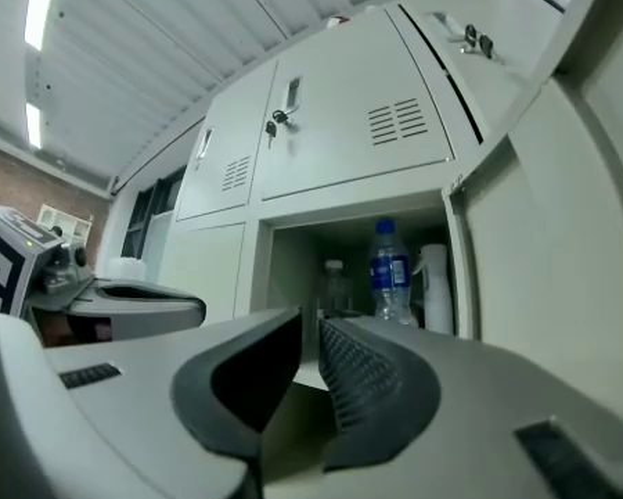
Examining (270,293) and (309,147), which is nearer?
(309,147)

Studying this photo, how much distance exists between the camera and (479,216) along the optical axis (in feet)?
0.489

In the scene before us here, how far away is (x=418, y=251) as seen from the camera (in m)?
0.401

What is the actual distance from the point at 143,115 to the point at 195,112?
0.799m

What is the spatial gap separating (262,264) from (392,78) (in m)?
0.330

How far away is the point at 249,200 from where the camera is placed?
320mm

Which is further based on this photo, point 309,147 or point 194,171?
point 194,171

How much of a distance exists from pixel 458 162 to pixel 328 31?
1.491 ft

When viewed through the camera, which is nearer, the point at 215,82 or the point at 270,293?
the point at 270,293

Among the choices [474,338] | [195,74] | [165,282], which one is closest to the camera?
[474,338]

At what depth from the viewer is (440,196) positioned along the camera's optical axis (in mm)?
192

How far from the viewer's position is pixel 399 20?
0.230 m

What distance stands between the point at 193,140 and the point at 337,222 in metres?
2.201

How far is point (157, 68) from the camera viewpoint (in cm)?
112.1

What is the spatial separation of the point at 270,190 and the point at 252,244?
0.278 feet

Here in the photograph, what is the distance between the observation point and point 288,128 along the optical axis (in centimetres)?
30.9

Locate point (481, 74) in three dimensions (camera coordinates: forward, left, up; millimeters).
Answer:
(144, -196, 185)

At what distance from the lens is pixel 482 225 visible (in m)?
0.146

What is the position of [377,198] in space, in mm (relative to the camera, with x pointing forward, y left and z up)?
(217, -72, 53)

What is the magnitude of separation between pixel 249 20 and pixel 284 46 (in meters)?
0.318

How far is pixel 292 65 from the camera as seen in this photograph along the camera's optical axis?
0.352 m

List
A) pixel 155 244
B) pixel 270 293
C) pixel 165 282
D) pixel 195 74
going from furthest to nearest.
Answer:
pixel 155 244 > pixel 195 74 > pixel 165 282 > pixel 270 293

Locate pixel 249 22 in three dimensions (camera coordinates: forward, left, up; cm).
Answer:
(88.7, 43.7, 152.4)
